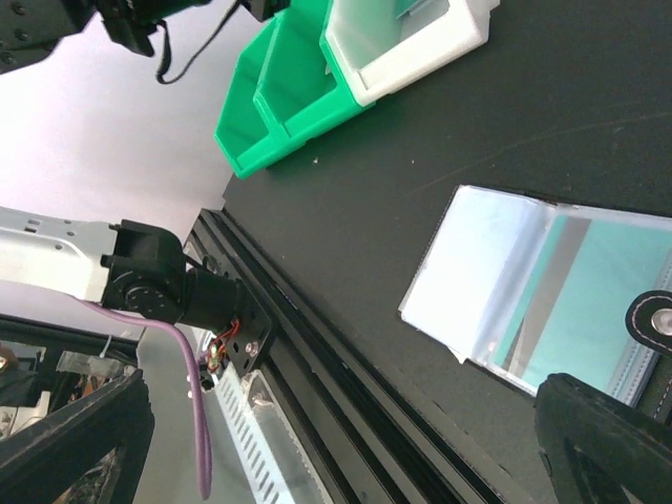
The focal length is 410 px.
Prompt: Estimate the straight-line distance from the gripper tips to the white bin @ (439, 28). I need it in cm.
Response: 29.0

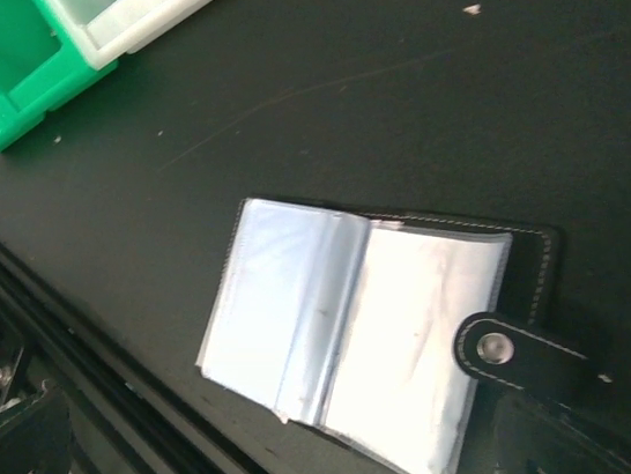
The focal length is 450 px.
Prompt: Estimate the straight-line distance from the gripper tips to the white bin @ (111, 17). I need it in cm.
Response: 31.7

